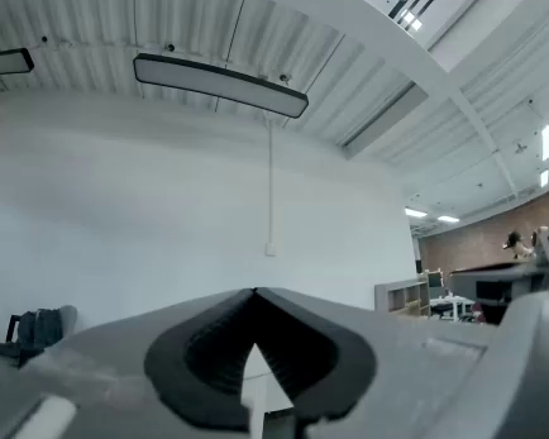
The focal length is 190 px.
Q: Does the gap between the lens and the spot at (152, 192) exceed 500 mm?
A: Yes
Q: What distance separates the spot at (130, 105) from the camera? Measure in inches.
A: It's about 45.2 in away.
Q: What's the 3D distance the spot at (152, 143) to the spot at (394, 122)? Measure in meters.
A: My estimate is 2.001 m.
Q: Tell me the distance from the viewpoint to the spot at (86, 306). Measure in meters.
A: Its depth is about 0.782 m.
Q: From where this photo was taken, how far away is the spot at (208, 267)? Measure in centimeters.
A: It's 116.5 cm away.
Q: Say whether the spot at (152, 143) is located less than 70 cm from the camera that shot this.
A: No
